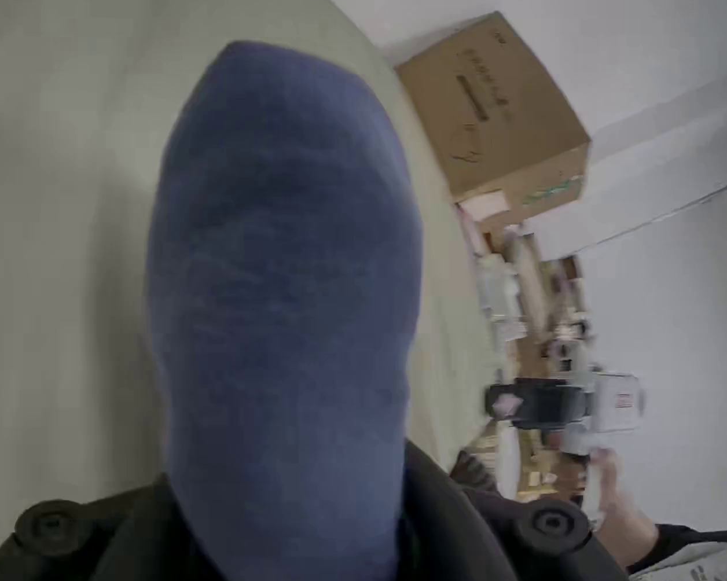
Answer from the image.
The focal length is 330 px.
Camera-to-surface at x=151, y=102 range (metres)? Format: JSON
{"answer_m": 0.162}

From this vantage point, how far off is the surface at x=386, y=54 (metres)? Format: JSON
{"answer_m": 1.028}

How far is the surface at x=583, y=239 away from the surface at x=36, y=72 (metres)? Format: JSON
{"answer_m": 3.369}

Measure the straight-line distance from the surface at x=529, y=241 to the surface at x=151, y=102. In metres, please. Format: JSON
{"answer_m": 2.038}

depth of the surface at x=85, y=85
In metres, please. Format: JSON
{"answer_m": 0.119}

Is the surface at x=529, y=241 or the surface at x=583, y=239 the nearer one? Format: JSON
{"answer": "surface at x=529, y=241"}

